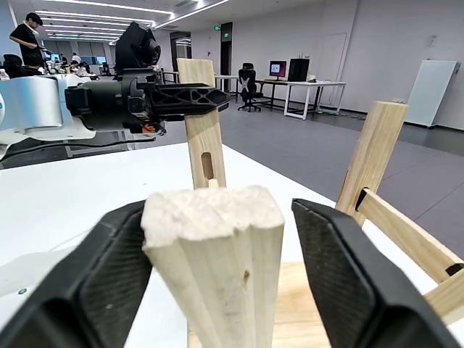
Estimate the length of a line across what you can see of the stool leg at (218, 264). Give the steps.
Actual span ≈ 5.1 cm
Edge pixels: (149, 259), (279, 270)
Span in the image = √((279 − 149)² + (270 − 259)²) = 130 px
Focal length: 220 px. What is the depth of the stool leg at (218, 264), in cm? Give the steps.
Distance from the camera = focal length × actual span / span in the image = 220 × 5.1 / 130 = 8.6 cm
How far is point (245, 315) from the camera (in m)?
0.103
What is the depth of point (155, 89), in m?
0.202
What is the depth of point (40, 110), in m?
0.196
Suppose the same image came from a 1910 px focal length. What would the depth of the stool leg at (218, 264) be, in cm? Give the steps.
Distance from the camera = focal length × actual span / span in the image = 1910 × 5.1 / 130 = 74.9 cm
